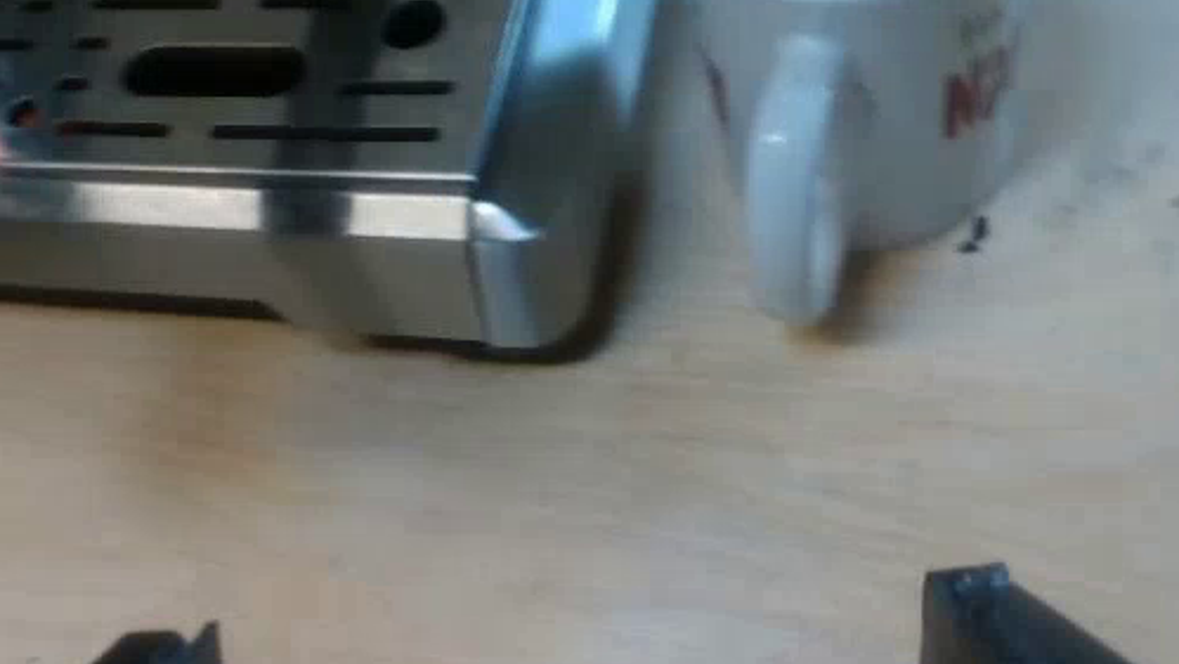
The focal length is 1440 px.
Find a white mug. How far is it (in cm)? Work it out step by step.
Location: (856, 12)
Edges: (702, 56), (1017, 56)
Size in the image = 1017 - 702 = 315 px
Actual size ≈ 7.6 cm
Depth = focal length · actual size / size in the image = 1440 · 7.6 / 315 = 34.7 cm
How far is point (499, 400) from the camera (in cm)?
39.8
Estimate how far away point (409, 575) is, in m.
0.376
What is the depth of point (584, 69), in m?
0.382
